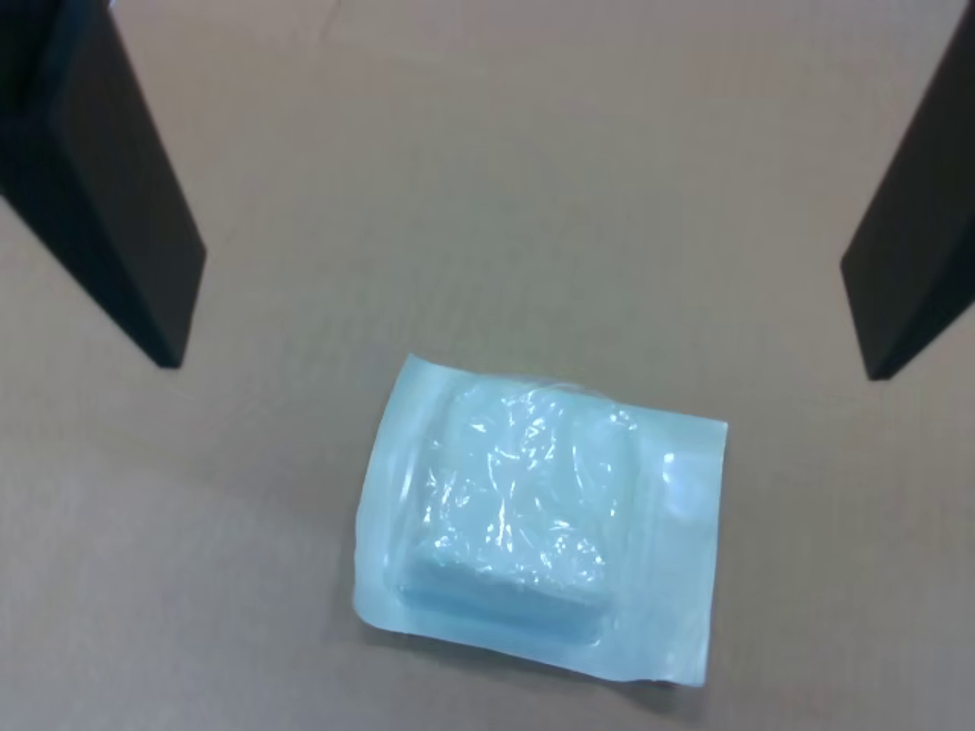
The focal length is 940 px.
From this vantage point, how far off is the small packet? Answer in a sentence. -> Its depth is about 8.2 inches.
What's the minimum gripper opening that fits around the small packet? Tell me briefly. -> 3.5 inches, roughly.
